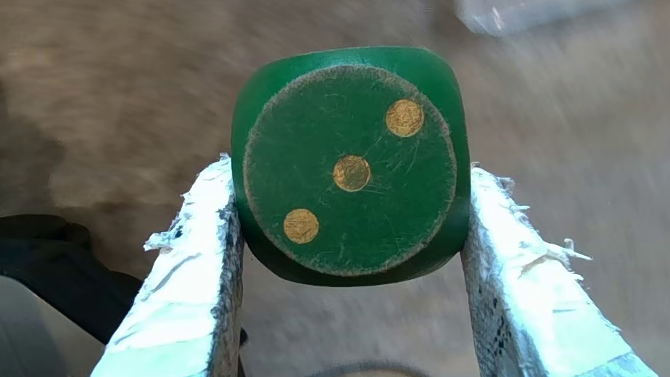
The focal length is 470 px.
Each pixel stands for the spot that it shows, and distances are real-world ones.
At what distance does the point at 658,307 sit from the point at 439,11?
472 mm

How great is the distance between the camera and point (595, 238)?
0.59m

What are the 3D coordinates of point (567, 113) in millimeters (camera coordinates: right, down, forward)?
(267, -86, 555)

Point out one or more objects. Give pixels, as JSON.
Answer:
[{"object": "dark green die", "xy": [350, 166]}]

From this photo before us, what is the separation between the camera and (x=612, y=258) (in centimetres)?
60.0

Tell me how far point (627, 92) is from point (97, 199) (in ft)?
2.10

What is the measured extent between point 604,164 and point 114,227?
0.60m

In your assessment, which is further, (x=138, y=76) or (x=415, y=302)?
(x=415, y=302)

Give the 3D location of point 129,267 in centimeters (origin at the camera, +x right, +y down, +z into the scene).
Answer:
(-26.4, 10.1, 58.3)

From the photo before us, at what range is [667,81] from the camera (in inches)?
21.74

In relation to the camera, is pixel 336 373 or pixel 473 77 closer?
pixel 473 77

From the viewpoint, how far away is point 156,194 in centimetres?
56.4

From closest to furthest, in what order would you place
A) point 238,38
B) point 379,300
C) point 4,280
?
point 4,280
point 238,38
point 379,300

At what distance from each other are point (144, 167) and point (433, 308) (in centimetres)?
40.3

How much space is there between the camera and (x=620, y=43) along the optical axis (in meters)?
0.54

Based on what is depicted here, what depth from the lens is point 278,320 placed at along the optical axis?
1.980 feet

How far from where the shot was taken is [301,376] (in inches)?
25.01

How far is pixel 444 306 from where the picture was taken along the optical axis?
60.6 cm
